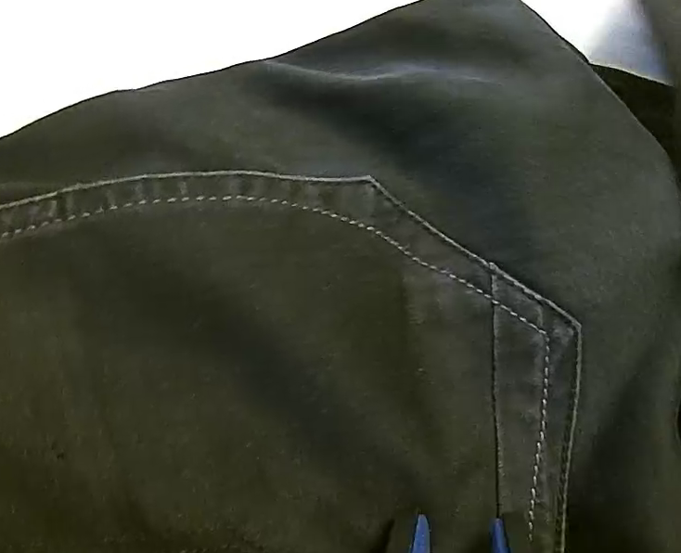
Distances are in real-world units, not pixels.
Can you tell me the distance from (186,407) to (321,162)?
2.80 inches

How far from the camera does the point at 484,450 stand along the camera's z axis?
116 millimetres

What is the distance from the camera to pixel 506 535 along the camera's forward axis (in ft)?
0.313

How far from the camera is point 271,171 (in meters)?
0.140

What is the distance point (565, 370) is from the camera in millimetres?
125

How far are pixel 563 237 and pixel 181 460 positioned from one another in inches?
4.16

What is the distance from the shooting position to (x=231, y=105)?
6.09 inches

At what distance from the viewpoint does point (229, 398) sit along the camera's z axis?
0.111 meters

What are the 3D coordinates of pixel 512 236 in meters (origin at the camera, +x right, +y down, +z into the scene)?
(0.043, -0.011, 0.139)

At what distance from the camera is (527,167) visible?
15.0 centimetres

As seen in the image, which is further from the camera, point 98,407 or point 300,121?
point 300,121

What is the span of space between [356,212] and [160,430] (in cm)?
6.7

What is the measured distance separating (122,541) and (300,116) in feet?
0.380

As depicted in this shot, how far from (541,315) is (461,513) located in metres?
0.051

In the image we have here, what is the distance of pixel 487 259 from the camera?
0.136m

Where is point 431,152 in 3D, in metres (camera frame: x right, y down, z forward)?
(0.024, -0.034, 0.153)

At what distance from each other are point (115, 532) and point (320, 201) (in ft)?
0.280

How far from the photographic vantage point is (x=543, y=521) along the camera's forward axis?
111 millimetres

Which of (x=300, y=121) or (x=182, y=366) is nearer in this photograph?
(x=182, y=366)

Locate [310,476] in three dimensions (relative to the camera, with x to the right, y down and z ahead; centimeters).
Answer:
(-0.7, 3.9, 10.8)

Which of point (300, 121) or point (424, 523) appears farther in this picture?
point (300, 121)
